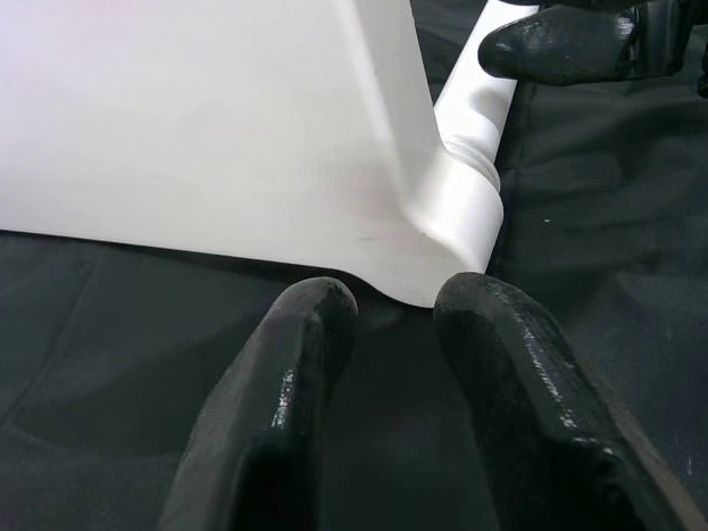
Estimate, in the real 3D scene, the distance from the point at (696, 447) to the point at (536, 475). I need it in cm. Digits only. 11.6
Tell me how far into the scene the point at (209, 205) sits, measured from the camera. I need it in cm. Digits only. 17.6
I want to know how far the point at (321, 257) is from the camera. I need it in cm. Digits only. 17.6
What's nearer the camera in this picture, the point at (696, 447) or the point at (591, 274)? point at (696, 447)
